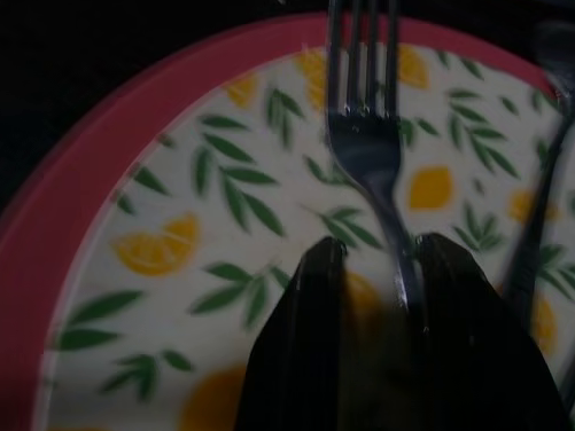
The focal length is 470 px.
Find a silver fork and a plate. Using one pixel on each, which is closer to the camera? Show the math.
Silver fork: pixel (364, 140), depth ≈ 12.8 cm
Plate: pixel (137, 266), depth ≈ 9.6 cm
Compare the depths: 9.6 < 12.8
Closer: plate
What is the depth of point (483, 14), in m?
0.19
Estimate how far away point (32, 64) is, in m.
0.12
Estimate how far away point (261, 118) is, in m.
0.12
